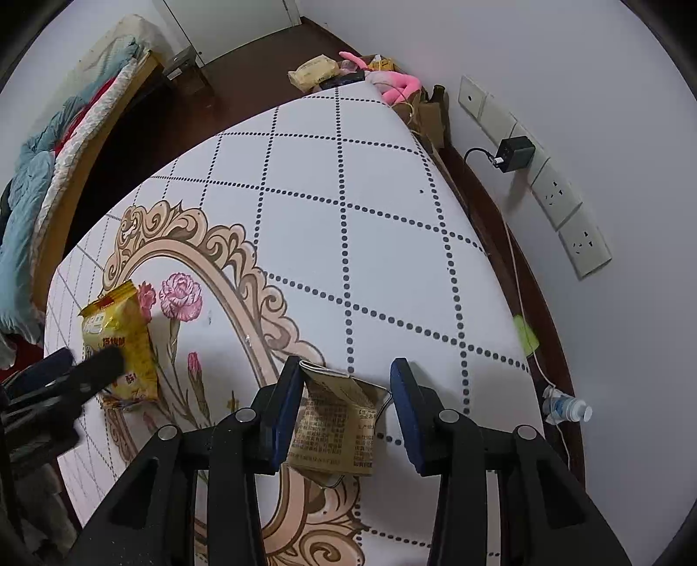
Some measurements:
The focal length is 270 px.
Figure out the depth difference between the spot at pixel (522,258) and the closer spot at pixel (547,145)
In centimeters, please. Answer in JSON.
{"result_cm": 20.7}
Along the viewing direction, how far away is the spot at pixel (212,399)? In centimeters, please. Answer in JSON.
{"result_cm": 14.1}
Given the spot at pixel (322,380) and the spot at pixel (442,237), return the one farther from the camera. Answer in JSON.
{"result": "spot at pixel (442,237)"}
